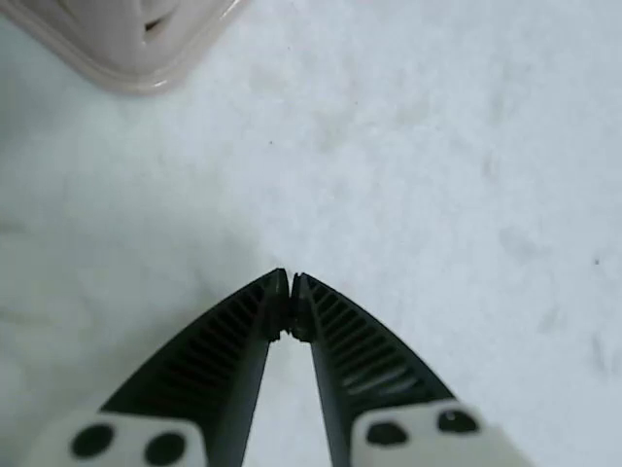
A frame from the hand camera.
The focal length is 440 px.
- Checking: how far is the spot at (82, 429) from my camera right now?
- About 7.7cm
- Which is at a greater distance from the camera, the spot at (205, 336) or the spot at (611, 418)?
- The spot at (611, 418)
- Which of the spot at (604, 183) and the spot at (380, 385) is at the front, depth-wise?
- The spot at (380, 385)
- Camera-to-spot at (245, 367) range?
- About 10.0cm
